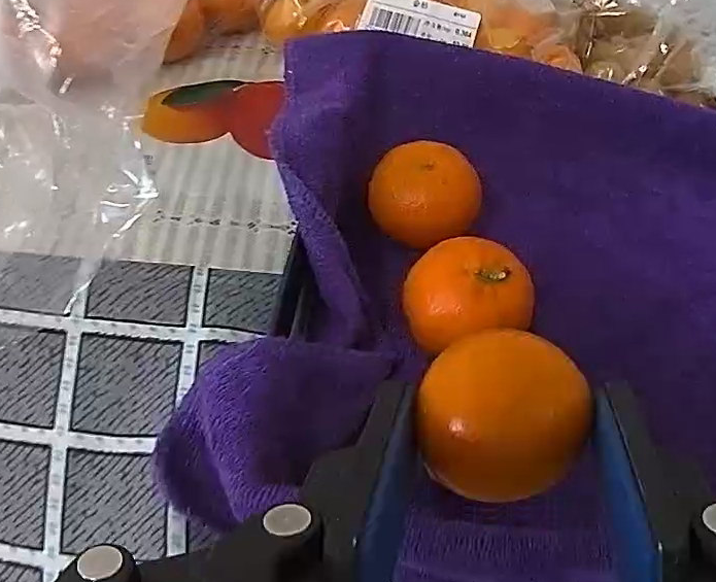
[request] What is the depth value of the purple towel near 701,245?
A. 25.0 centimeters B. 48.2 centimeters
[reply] A. 25.0 centimeters
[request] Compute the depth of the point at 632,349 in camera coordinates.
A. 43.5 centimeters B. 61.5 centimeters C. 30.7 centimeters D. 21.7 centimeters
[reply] D. 21.7 centimeters
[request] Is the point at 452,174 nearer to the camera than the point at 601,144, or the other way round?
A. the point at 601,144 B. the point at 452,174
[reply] B. the point at 452,174
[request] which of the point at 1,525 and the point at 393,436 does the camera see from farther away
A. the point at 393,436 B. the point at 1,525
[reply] B. the point at 1,525
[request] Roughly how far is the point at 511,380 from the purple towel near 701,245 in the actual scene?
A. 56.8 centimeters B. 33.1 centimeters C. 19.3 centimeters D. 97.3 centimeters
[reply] C. 19.3 centimeters
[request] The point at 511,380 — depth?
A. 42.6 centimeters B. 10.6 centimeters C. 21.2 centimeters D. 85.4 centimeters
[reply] B. 10.6 centimeters
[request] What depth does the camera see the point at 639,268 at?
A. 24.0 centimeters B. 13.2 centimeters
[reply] A. 24.0 centimeters
